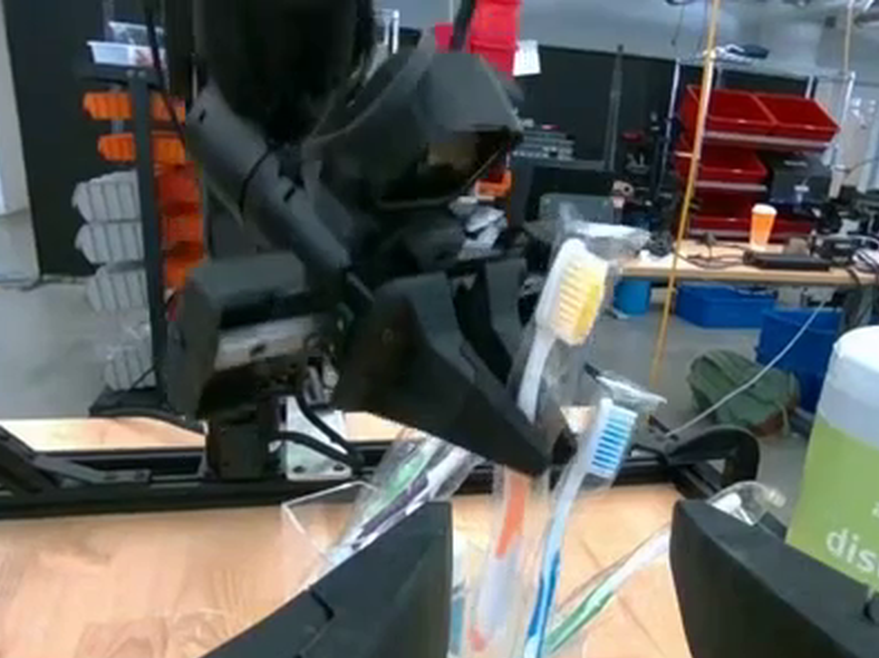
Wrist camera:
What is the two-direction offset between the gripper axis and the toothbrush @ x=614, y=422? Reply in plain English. You'd move 31 millimeters right and 36 millimeters down.
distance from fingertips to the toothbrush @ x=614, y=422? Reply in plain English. Around 139 millimeters to the toothbrush @ x=614, y=422.
